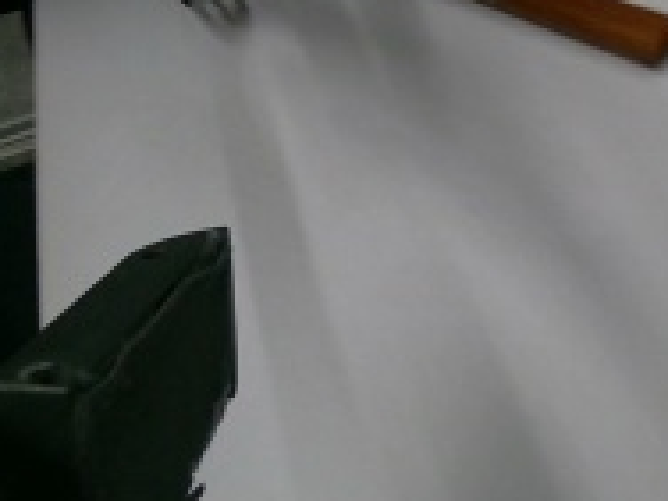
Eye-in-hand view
Give me the depth of the surface at (197, 47). About 27.3 centimetres
How far is the surface at (69, 300) to the surface at (602, 339)? About 14.0 centimetres
Distance from camera: which is greater, the surface at (1, 246) or the surface at (389, 62)? The surface at (1, 246)
I need the depth offset of the surface at (232, 65) relative to the surface at (602, 339), please. About 9.1 centimetres
Q: distance between the surface at (207, 44) and the surface at (1, 246)? About 13.4 centimetres
The surface at (207, 44) farther than the surface at (69, 300) by? About 5.3 centimetres
